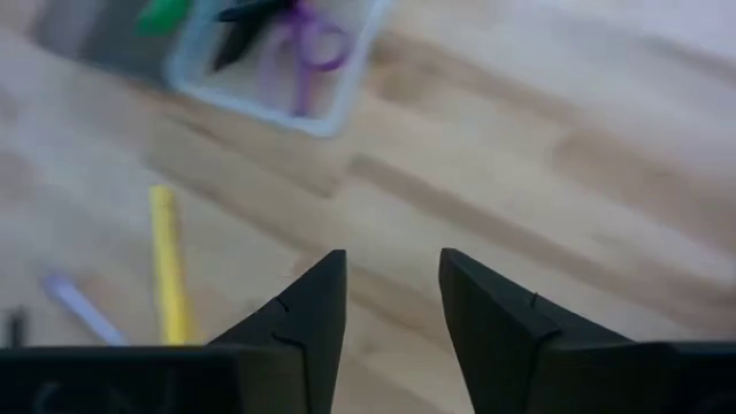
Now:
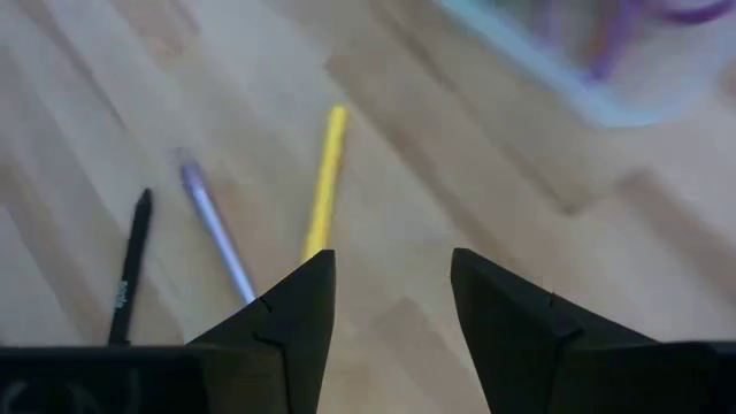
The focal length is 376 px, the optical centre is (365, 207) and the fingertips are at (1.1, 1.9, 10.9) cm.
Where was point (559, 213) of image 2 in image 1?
[323, 199]
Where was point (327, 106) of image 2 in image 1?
[150, 189]
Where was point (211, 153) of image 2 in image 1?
[67, 261]
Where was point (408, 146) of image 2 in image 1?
[218, 194]
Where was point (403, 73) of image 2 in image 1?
[196, 148]
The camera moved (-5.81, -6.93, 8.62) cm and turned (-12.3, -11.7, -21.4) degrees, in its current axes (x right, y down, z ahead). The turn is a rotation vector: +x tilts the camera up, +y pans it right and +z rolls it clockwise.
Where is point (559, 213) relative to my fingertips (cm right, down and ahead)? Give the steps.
Same point in image 1: (323, 199)
Lens distortion: small
Corrected for the turn = (323, 199) rotated by (12.3, 11.7, 21.4) degrees = (420, 117)
Disparity in x = 420 - 559 = -139 px
Pixels from centre = 420 - 365 = 55 px
Depth = (focal length × move right - pixels from centre × move ahead) / disparity = (376 × (-5.81) - 55 × 8.62) / (-139) = (-2184.56 - 474.1) / (-139) = -2658.66 / (-139) = 19.1 cm
Right of the camera = (x - centre x) × depth / focal length = (559 - 365) × 19.1 / 376 = 9.9 cm
Down from the camera = (y - centre y) × depth / focal length = (213 - 207) × 19.1 / 376 = 0.3 cm
Offset = (right, down, depth) - fingertips = (9.9, 0.3, 19.1) - (1.1, 1.9, 10.9) = (8.8, -1.6, 8.2) cm
Between the fingers? no
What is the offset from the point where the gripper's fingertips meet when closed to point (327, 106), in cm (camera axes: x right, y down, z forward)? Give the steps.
Same point in image 1: (150, 189)
Lens distortion: small
Corrected for the turn = (150, 189) rotated by (12.3, 11.7, 21.4) degrees = (267, 51)
Disparity in x = 267 - 327 = -60 px
Pixels from centre = 267 - 365 = -98 px
Depth = (focal length × move right - pixels from centre × move ahead) / disparity = (376 × (-5.81) - (-98) × 8.62) / (-60) = (-2184.56 - (-844.76)) / (-60) = -1339.8 / (-60) = 22.3 cm
Right of the camera = (x - centre x) × depth / focal length = (327 - 365) × 22.3 / 376 = -2.3 cm
Down from the camera = (y - centre y) × depth / focal length = (106 - 207) × 22.3 / 376 = -6.0 cm
Offset = (right, down, depth) - fingertips = (-2.3, -6.0, 22.3) - (1.1, 1.9, 10.9) = (-3.4, -7.9, 11.4) cm
Between the fingers? no
